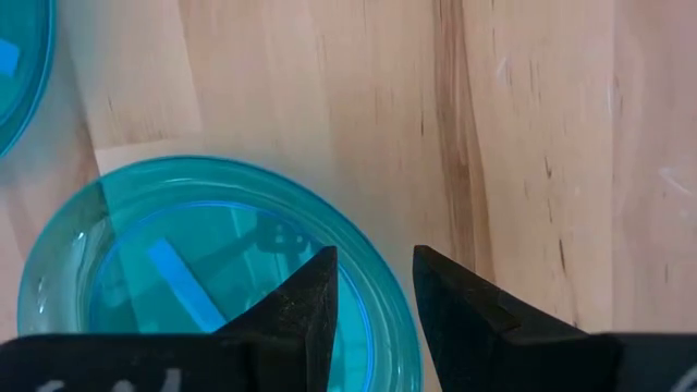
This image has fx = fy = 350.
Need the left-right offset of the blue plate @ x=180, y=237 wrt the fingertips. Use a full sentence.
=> The left-right offset of the blue plate @ x=180, y=237 with respect to the end effector is 7.6cm left.
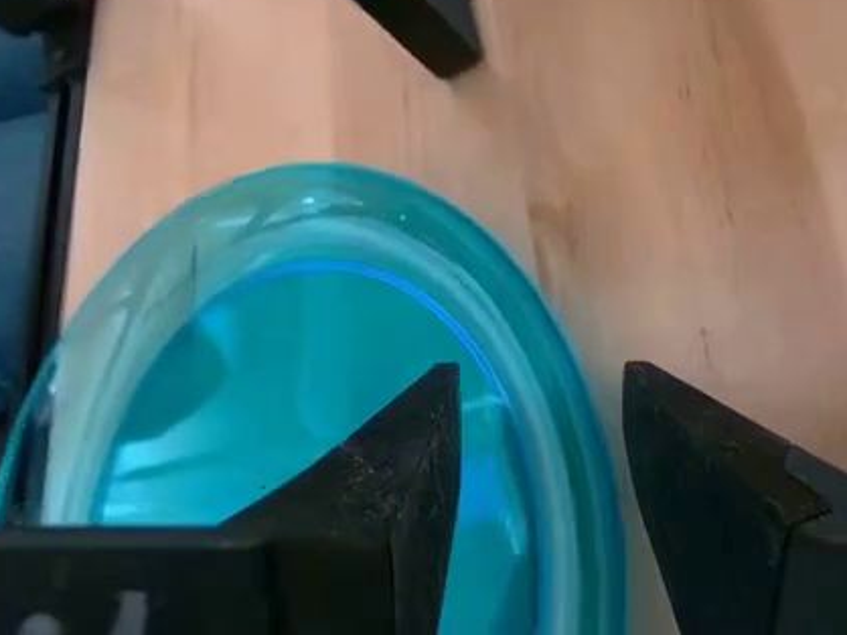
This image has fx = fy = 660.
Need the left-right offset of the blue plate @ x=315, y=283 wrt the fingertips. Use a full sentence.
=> The left-right offset of the blue plate @ x=315, y=283 with respect to the end effector is 4.9cm left.
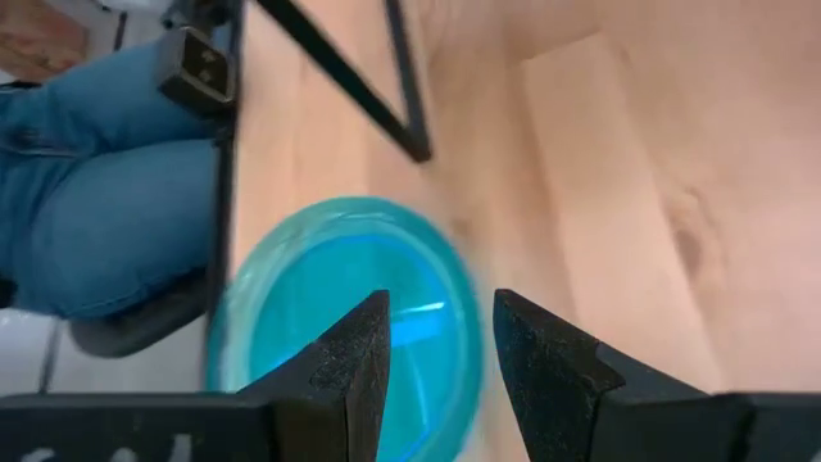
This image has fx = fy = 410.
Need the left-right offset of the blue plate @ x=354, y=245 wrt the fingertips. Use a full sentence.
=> The left-right offset of the blue plate @ x=354, y=245 with respect to the end effector is 4.0cm left.
